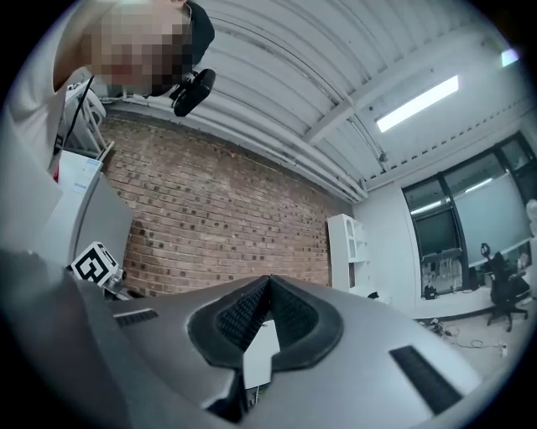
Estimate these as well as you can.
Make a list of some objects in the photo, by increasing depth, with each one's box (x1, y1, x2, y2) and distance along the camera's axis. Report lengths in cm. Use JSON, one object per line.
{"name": "white shelf", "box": [355, 261, 372, 287], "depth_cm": 175.2}
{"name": "white shelf", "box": [355, 241, 369, 262], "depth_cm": 176.2}
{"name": "white shelf", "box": [353, 220, 367, 242], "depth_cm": 186.2}
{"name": "white cabinet", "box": [328, 214, 374, 296], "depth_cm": 186.7}

